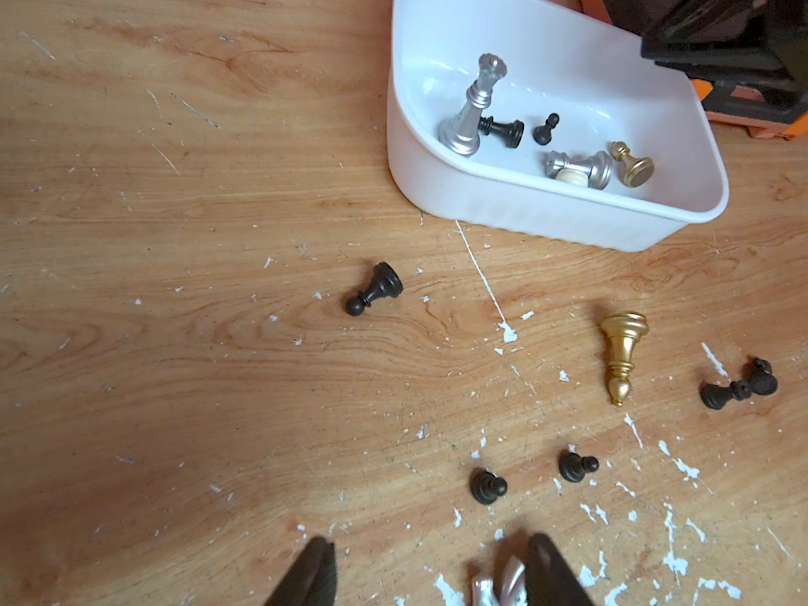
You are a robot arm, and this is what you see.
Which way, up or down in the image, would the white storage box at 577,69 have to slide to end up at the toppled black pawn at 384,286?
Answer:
Down
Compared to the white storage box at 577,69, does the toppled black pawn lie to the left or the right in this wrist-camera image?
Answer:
Left
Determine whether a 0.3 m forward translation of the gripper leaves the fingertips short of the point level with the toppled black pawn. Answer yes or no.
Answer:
No
